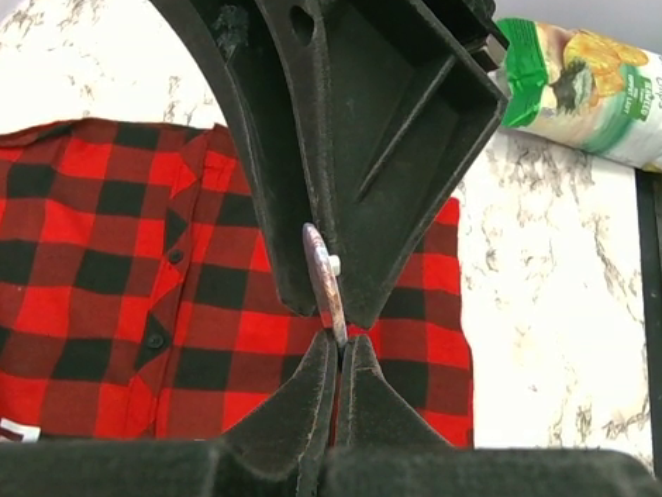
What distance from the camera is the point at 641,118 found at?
1.816 feet

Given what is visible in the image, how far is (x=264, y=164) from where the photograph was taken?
176 millimetres

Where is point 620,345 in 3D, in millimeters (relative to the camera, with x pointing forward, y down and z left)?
(485, 90, -267)

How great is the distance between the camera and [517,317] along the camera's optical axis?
0.489m

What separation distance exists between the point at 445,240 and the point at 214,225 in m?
0.213

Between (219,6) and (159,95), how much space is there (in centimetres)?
44.1

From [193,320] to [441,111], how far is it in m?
0.327

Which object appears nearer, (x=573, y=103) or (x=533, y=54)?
(x=573, y=103)

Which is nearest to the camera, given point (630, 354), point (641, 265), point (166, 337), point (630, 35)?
point (166, 337)

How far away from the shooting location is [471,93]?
16.0 cm

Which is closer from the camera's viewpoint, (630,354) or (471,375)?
(471,375)

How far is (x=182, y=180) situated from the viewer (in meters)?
0.518

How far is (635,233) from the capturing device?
561 mm

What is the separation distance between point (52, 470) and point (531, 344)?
489 millimetres

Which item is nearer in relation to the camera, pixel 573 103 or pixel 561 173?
pixel 573 103

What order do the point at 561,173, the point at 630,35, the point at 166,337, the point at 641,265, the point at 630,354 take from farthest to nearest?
the point at 630,35
the point at 561,173
the point at 641,265
the point at 630,354
the point at 166,337

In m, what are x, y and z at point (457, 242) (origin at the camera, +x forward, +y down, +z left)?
(0.525, -0.005, -0.121)

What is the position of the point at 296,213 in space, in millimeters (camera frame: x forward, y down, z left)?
(182, -11, 11)

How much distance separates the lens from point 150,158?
1.743 ft

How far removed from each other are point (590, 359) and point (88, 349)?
0.419 meters

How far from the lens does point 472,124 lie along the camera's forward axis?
0.163 metres

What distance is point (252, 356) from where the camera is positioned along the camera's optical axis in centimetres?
42.7

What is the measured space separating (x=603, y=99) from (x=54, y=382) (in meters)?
0.555
